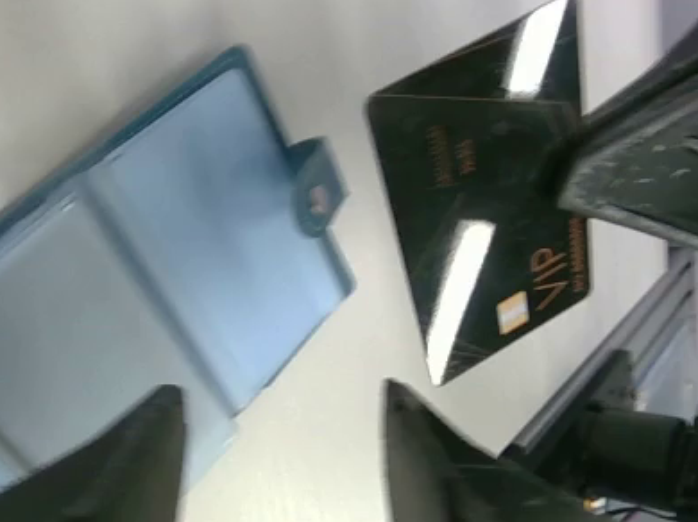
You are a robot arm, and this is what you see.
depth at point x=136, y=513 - 10 cm
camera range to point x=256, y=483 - 25 cm
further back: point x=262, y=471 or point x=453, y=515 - point x=262, y=471
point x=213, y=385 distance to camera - 23 cm
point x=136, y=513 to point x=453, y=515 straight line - 5 cm
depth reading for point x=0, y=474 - 17 cm
